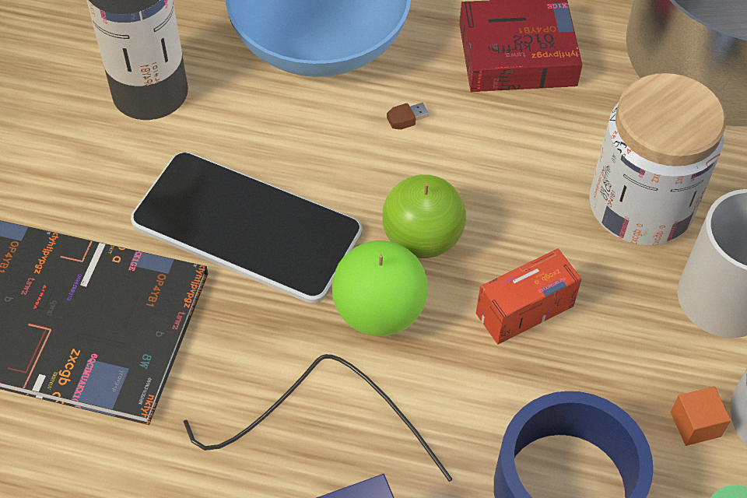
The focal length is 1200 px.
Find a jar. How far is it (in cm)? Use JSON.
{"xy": [657, 158], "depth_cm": 78.7}
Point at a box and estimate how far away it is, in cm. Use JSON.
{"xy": [527, 296], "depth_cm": 80.0}
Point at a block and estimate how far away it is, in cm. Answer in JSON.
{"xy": [700, 415], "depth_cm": 76.7}
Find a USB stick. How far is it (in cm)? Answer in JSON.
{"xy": [406, 115], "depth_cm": 92.2}
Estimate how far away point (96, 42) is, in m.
0.97
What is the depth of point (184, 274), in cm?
83.8
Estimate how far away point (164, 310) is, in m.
0.82
